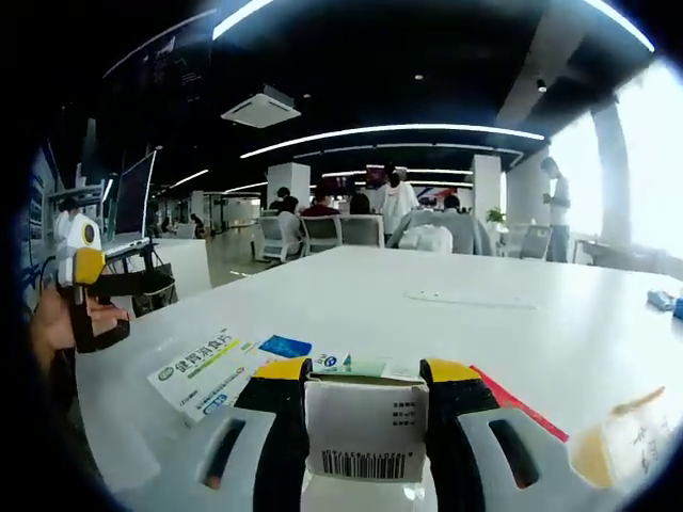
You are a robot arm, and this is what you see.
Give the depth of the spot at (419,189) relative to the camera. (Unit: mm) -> Approximately 5392 mm
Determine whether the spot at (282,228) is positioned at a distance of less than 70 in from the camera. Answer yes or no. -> No
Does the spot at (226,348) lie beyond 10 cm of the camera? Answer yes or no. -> Yes
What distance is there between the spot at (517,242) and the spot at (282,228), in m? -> Approximately 3.259 m
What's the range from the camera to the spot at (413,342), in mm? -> Approximately 306 mm
